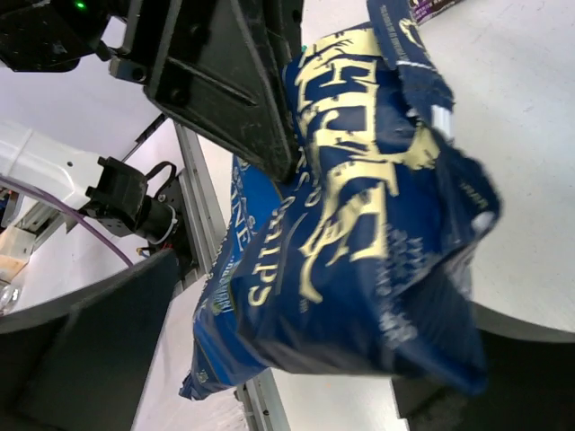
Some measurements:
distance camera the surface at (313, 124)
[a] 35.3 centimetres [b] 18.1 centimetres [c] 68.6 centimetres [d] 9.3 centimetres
[d] 9.3 centimetres

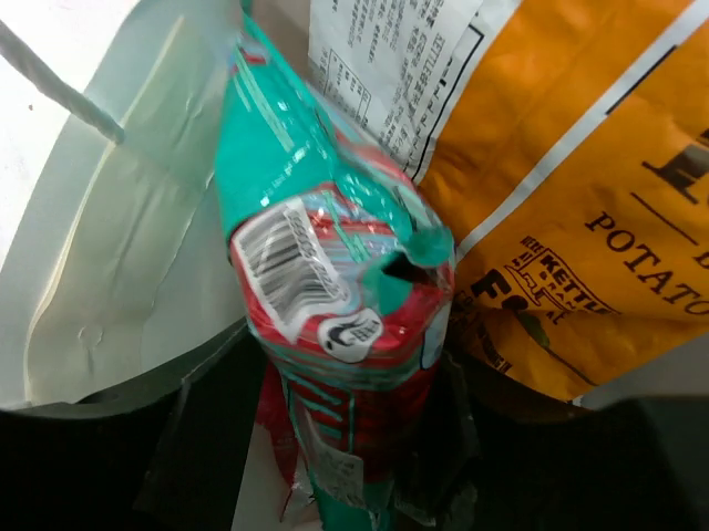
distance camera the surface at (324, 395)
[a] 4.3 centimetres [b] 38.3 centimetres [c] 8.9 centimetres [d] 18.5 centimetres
[c] 8.9 centimetres

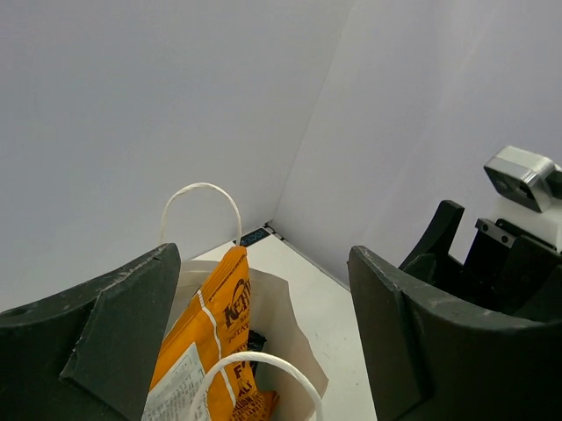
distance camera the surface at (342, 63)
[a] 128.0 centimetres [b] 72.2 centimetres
[b] 72.2 centimetres

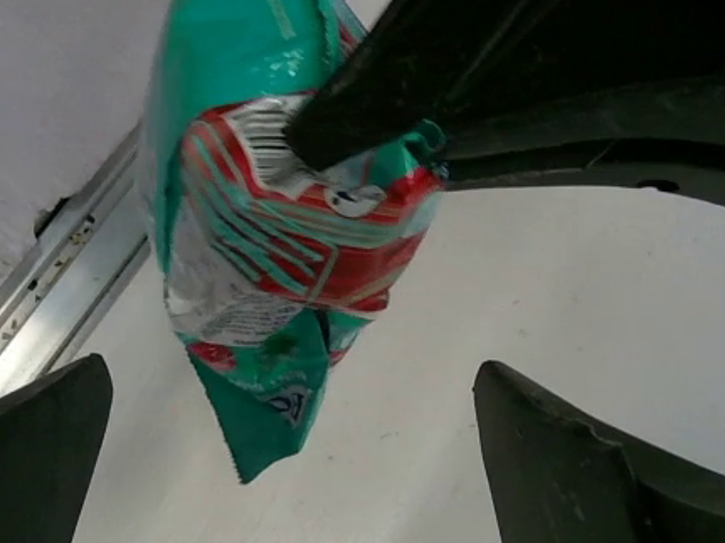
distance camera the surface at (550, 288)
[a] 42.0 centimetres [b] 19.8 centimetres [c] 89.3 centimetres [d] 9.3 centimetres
[a] 42.0 centimetres

